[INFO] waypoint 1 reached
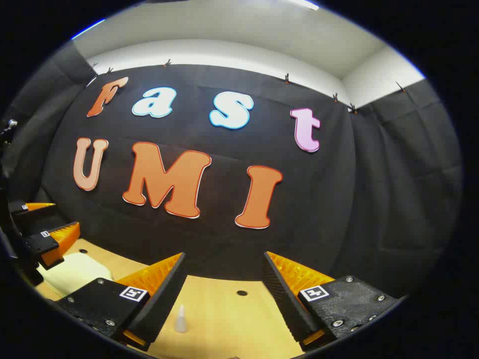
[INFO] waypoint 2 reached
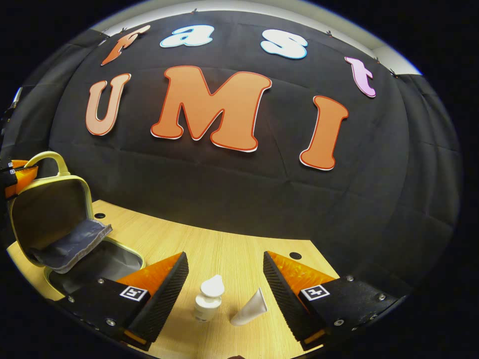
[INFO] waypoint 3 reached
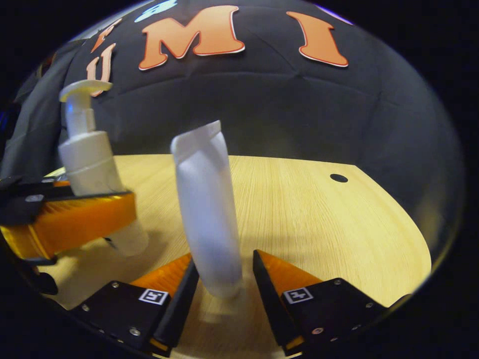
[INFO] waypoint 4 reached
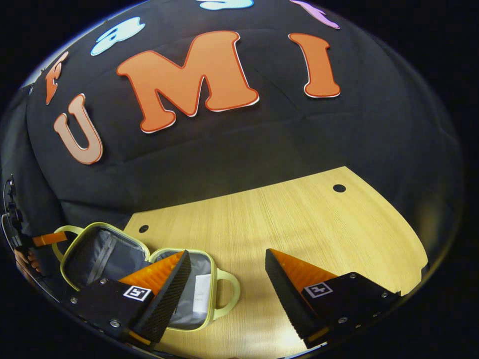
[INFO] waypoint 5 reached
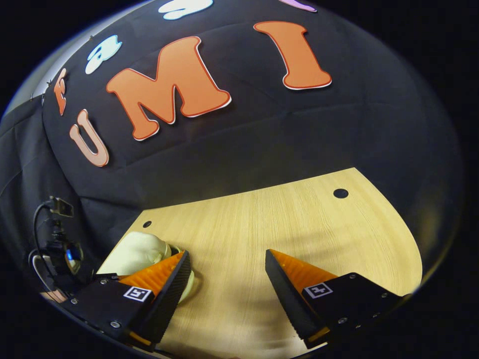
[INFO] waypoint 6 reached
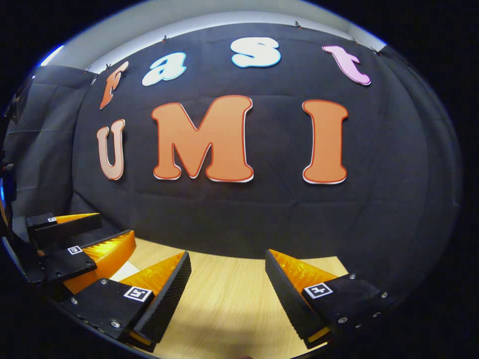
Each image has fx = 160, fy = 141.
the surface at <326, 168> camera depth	432 millimeters
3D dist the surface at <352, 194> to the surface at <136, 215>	850 millimeters
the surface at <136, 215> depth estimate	584 millimeters
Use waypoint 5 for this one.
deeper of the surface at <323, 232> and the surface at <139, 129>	The surface at <139, 129>
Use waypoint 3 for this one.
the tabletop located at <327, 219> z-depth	237 millimeters
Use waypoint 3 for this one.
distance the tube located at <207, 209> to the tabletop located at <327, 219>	241 millimeters
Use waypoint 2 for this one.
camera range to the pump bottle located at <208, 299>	166 millimeters
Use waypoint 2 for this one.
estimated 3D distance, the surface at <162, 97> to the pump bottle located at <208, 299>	597 millimeters
